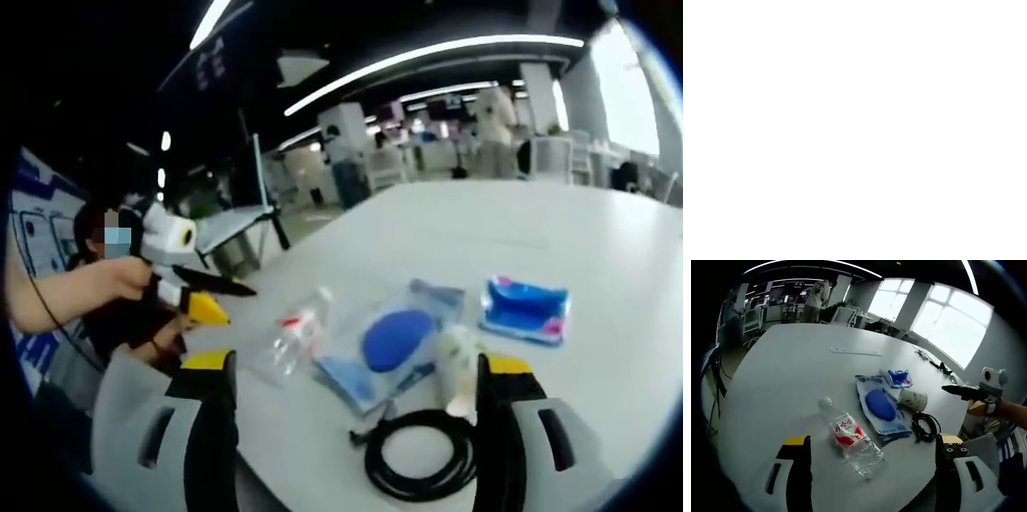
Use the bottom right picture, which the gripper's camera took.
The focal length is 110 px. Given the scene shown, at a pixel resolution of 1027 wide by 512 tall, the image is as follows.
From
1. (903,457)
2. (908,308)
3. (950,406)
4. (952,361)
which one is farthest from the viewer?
(908,308)

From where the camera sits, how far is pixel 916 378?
56.9 centimetres

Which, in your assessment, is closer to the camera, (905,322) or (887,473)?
(887,473)

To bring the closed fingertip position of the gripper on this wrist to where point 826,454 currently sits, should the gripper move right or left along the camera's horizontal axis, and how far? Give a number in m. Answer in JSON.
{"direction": "left", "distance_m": 0.078}

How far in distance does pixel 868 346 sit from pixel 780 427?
2.080 ft

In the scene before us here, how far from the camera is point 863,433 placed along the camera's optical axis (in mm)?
177

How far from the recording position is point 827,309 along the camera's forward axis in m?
1.719

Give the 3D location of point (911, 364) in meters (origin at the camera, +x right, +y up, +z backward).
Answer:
(0.289, 0.176, -0.719)

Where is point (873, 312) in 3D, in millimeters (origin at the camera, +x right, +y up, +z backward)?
(153, 2898, -3470)

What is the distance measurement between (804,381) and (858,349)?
37.9 cm

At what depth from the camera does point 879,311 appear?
3.278 metres

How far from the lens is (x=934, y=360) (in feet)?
4.196

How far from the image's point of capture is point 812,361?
35.9 centimetres

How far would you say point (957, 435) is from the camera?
1.084 ft

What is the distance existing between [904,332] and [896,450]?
200.8cm

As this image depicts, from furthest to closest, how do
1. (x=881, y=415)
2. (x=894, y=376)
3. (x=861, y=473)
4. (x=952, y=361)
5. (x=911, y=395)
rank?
(x=952, y=361), (x=894, y=376), (x=911, y=395), (x=881, y=415), (x=861, y=473)

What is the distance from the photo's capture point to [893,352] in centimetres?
76.9

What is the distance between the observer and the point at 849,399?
0.291 meters

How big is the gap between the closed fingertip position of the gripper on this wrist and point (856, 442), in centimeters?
5.0

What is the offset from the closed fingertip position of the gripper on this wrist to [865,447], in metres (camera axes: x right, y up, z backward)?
(-0.004, -0.043, -0.038)

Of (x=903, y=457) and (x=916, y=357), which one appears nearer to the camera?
(x=903, y=457)

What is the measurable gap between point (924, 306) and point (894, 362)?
2748 mm

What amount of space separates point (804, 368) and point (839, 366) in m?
0.129

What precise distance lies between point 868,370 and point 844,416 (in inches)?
11.04

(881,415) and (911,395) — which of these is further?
(911,395)

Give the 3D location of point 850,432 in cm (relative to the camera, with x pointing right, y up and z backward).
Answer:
(-3.0, -6.8, -16.7)

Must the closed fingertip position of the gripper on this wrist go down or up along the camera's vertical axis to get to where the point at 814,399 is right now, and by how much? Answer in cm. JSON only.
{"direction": "up", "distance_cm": 2.7}
